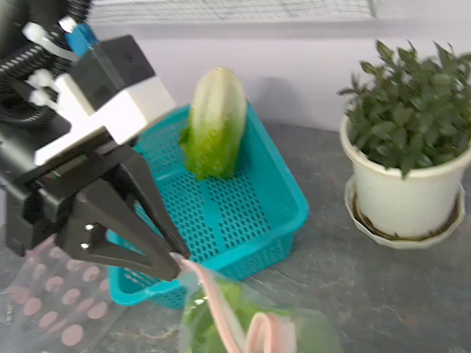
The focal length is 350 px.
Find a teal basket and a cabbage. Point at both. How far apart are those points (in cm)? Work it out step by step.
Teal basket: at (237, 218), depth ≈ 58.4 cm
Cabbage: at (216, 116), depth ≈ 57.5 cm
Gap in the image plane ≈ 16.3 cm
Depth gap = 58.4 - 57.5 = 0.9 cm
Total distance = sqrt(gap in the image plane^2 + depth gap^2) = sqrt(16.3^2 + 0.9^2) = 16.3 cm
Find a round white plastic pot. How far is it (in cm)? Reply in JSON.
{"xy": [405, 206], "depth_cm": 42.7}
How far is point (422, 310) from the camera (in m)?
0.427
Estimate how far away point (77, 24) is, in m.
0.201
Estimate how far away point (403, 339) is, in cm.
41.2
